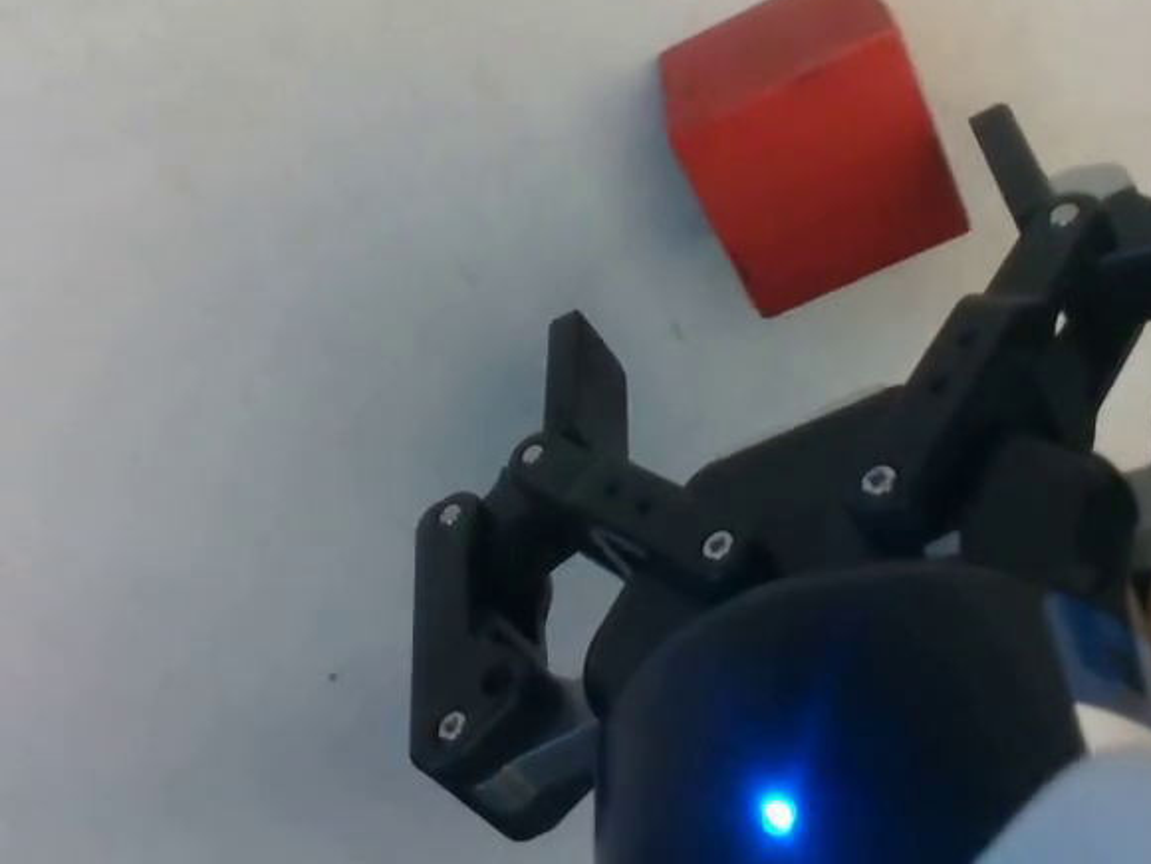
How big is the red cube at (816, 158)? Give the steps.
Real span ≈ 6.4 cm
Edge pixels: (752, 11), (867, 273)
Apparent span = √((867 - 752)² + (273 - 11)²) = 286 px
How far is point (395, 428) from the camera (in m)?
0.340
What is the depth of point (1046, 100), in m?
0.290
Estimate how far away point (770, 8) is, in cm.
26.7
